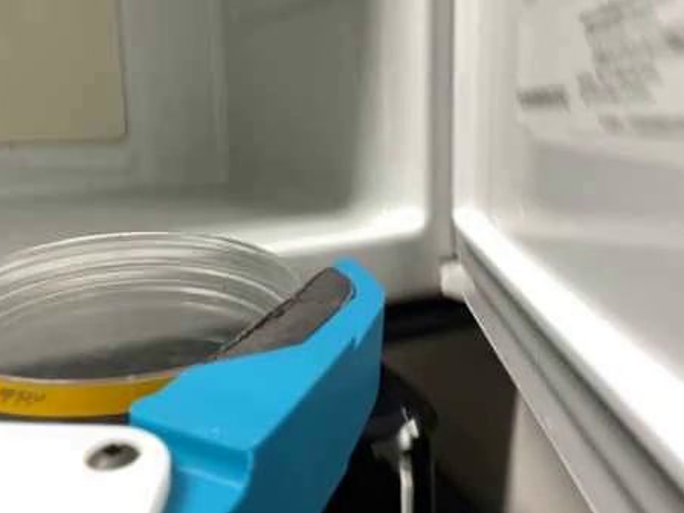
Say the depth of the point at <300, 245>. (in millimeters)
Roughly 310 millimeters.

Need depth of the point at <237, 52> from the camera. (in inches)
That's 20.3 inches.

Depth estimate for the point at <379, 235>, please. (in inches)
Somewhere near 13.0 inches.

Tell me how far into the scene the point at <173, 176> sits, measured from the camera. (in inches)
Approximately 21.0 inches.

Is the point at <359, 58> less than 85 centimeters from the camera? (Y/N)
Y

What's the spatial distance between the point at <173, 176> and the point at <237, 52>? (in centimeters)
Estimated: 10.8 centimeters.

